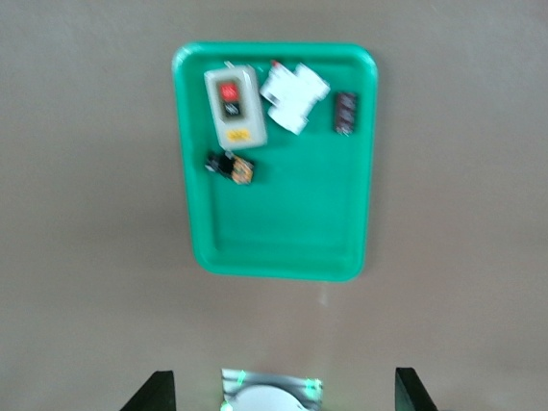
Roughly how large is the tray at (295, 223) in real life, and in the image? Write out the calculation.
Actual size ≈ 32.8 cm
Edge pixels: (272, 277), (274, 44)
Size in the image = √((274 - 272)² + (277 - 44)²) = 233 px
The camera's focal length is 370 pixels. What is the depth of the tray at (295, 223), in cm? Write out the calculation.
Distance from the camera = focal length · actual size / size in the image = 370 · 32.8 / 233 = 52.1 cm
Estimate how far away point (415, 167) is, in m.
0.524
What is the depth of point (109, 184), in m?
0.581
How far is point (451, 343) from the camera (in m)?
0.635
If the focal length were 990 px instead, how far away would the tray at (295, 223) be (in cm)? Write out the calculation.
Distance from the camera = focal length · actual size / size in the image = 990 · 32.8 / 233 = 139.4 cm
